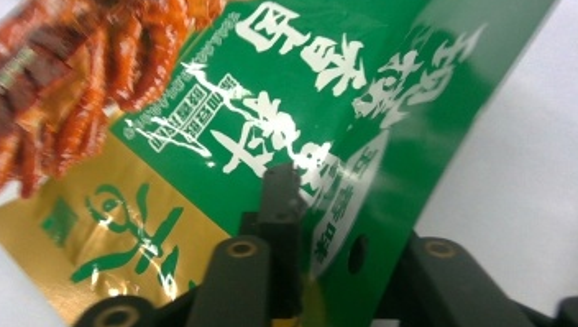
**Question:** What distance separates point (263, 156) from the camera?
**Answer:** 128 mm

**Question:** How far into the scene is the packet at (309, 82), counting from the camera?
**Answer:** 136 mm

**Question:** Please give distance of the packet at (309, 82) from point (224, 94).
**Answer:** 33 mm

**Question:** Range to point (526, 217)?
**Answer:** 112 mm

**Question:** Which of these two is further from the camera: point (488, 186), point (224, 94)?
**Answer:** Point (224, 94)

